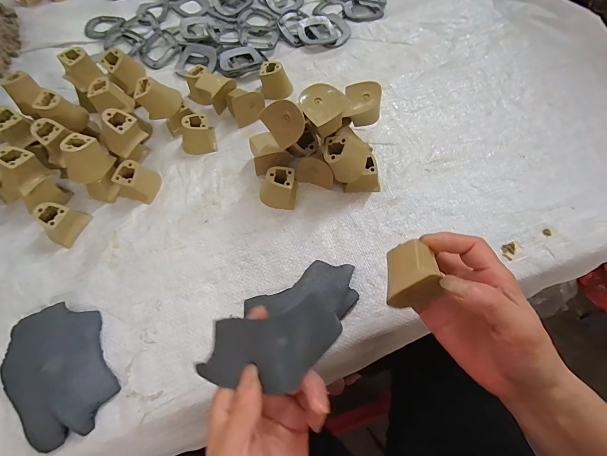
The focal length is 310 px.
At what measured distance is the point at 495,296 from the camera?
201 mm

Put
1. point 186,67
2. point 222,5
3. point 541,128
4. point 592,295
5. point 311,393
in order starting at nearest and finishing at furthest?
point 311,393 → point 541,128 → point 186,67 → point 222,5 → point 592,295

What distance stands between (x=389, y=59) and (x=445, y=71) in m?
0.085

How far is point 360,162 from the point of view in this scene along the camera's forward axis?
34.9cm

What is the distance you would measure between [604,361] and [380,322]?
109.0 centimetres

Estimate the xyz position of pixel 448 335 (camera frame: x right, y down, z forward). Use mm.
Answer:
(116, 87, 253)

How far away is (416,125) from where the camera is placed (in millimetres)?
429

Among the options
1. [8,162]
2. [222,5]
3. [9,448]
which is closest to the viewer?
[9,448]

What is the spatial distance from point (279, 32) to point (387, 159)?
291mm

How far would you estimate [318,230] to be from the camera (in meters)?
0.365

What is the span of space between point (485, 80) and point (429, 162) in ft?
0.600

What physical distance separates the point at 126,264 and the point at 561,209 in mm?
501

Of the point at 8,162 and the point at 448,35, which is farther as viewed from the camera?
the point at 448,35

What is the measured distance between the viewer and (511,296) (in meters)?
0.214

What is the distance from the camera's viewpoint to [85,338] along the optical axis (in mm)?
311

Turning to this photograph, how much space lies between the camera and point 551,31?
492 millimetres

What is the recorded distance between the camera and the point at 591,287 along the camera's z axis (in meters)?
0.987

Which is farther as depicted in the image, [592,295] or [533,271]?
[592,295]

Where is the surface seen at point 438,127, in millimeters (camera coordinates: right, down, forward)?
(183, -136, 426)

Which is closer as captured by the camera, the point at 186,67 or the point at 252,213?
the point at 252,213

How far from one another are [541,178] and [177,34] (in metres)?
0.570

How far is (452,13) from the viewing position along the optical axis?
503mm

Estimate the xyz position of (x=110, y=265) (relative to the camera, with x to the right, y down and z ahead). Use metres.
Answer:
(-0.215, 0.042, 0.350)
